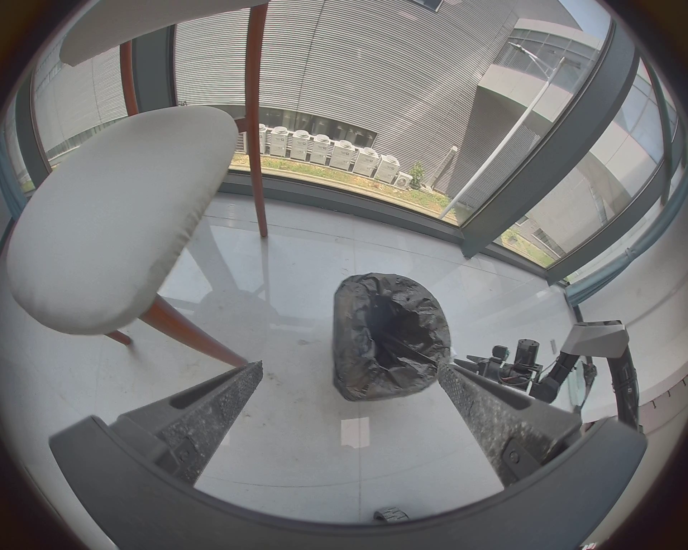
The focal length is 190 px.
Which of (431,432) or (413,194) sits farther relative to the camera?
(413,194)

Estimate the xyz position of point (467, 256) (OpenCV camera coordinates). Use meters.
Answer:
(0.695, -0.110, 0.926)

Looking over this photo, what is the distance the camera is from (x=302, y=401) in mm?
414

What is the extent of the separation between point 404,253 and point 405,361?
1.764 ft

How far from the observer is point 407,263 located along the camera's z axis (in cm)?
75.6

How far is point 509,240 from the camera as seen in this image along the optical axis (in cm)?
104.3

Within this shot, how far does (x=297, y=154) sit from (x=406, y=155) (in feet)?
1.413

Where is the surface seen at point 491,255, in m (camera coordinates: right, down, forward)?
(0.993, -0.141, 1.048)

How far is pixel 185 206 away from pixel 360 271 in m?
0.592

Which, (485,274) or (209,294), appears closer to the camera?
(209,294)

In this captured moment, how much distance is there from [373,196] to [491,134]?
1.906ft

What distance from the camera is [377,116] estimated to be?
512 millimetres

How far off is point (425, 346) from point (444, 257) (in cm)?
65.4

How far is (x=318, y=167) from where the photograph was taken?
0.688 meters

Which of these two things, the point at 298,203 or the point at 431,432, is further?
the point at 298,203

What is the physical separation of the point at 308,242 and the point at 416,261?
0.463 m

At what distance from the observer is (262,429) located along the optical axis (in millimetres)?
350

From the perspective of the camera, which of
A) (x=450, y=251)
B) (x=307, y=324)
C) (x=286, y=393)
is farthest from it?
(x=450, y=251)

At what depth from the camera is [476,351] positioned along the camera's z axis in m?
0.649

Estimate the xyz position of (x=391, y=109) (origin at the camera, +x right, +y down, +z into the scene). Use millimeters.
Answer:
(161, -561, 484)

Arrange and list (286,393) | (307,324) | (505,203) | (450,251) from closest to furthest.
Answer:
(286,393), (307,324), (505,203), (450,251)

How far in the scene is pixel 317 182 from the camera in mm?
744

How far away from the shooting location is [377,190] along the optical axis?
0.786m
